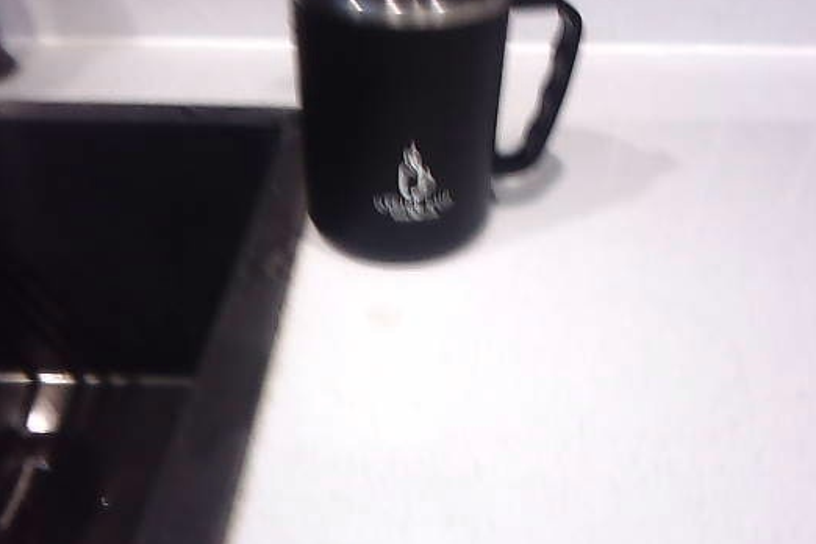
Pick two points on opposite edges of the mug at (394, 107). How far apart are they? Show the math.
Physical size ~ 11.2 cm
Opposite edges: (302, 107), (560, 107)
Size in pixels = 560 - 302 = 258 px
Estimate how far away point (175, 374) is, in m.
0.522
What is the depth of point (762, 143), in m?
0.399
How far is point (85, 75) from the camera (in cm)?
46.7
